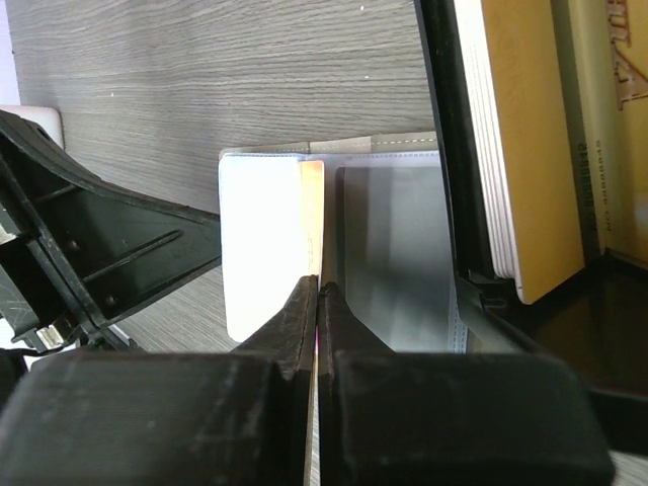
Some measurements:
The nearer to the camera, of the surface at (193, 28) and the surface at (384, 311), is the surface at (384, 311).
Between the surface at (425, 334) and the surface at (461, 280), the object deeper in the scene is the surface at (425, 334).
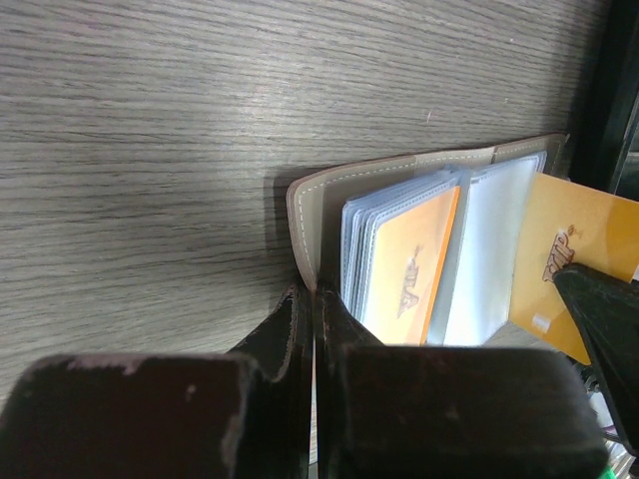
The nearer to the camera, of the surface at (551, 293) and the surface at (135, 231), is the surface at (135, 231).
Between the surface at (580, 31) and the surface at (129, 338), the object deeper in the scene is the surface at (580, 31).
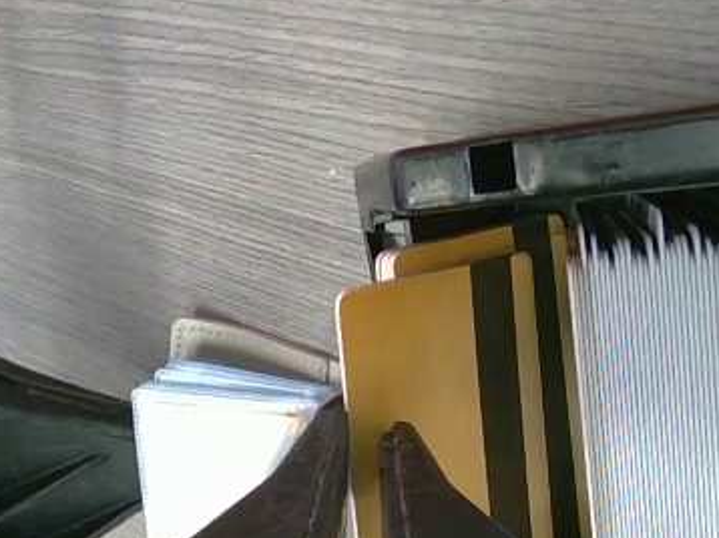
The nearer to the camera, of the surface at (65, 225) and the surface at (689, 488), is the surface at (689, 488).
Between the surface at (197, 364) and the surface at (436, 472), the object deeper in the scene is the surface at (197, 364).
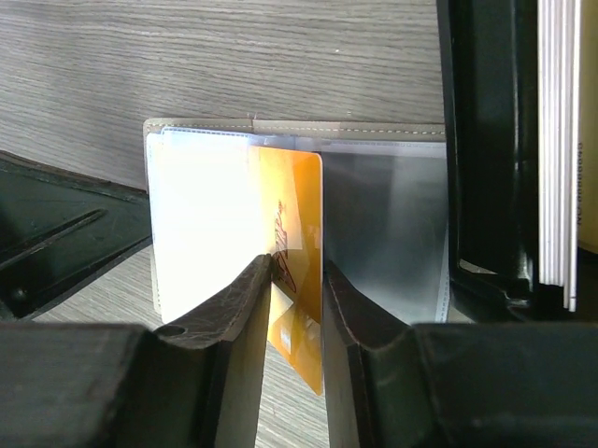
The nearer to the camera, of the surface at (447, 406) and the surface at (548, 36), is the surface at (447, 406).
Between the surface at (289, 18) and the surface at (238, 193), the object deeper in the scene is the surface at (238, 193).
